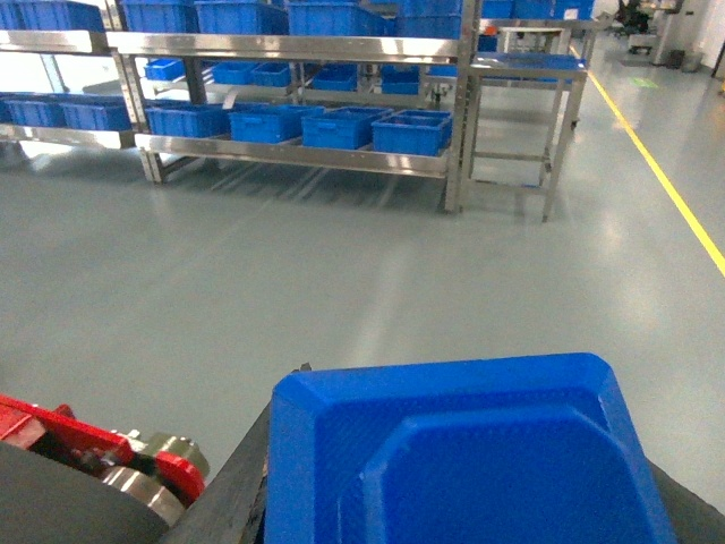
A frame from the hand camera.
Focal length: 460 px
(1) The surface at [284, 385] or the surface at [463, 147]: which one is farther away from the camera?
Solution: The surface at [463, 147].
(2) How far apart are the surface at [463, 147] and the surface at [680, 518] in real space, point to point? A rough figure will do.
Solution: Roughly 255 cm.
(3) Would the surface at [577, 485] be more than 3 cm from the camera in this shot? (Y/N)
Solution: Y.
